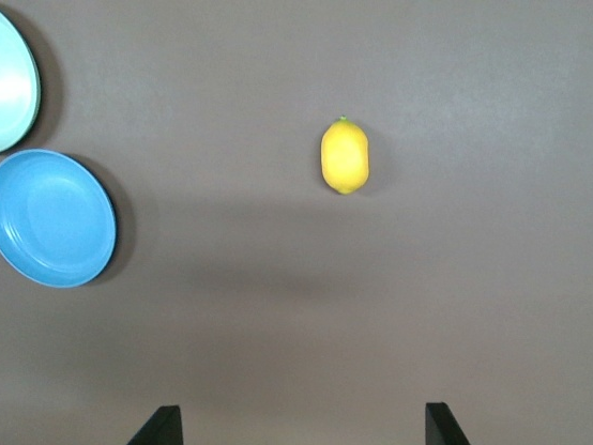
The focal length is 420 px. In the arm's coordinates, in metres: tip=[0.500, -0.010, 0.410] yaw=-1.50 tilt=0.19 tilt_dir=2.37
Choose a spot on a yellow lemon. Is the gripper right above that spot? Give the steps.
Yellow lemon: at (345, 141)
Spot straight below the gripper: (363, 231)
Offset right in the image ≈ -0.018 m
Offset up in the image ≈ 0.114 m
Image right, in the arm's axes = (cos(yaw), sin(yaw)) = (cos(-1.50), sin(-1.50)) = (0.071, -0.997)
Image up, in the arm's axes = (-sin(yaw), cos(yaw)) = (0.997, 0.071)
Move = offset right × image right + offset up × image up = -0.018 × (0.071, -0.997) + 0.114 × (0.997, 0.071) = (0.112, 0.026) m
New position = tip + move = (0.500, -0.010) + (0.112, 0.026) = (0.612, 0.016) m
Distance to move = √(0.112² + 0.026²) = 0.115 m
Lined up (within 0.02 m)? 0.115 ≥ 0.02, so no
